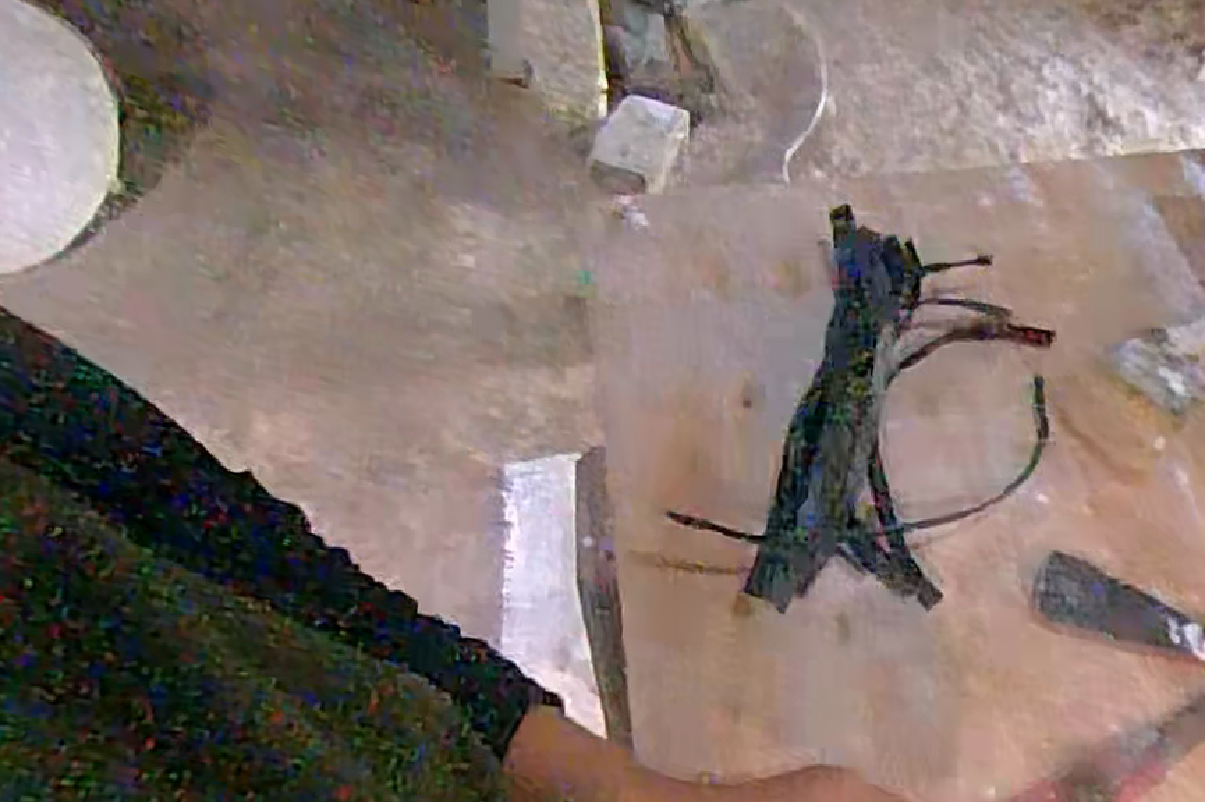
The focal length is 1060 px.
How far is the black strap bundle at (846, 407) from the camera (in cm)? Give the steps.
Edges: (975, 256), (783, 611)
True size: about 25.1 cm
Size in pixels = sqrt((975 - 783)^2 + (611 - 256)^2) = 404 px
Distance = focal length * true size / size in pixels = 1060 * 25.1 / 404 = 65.9 cm
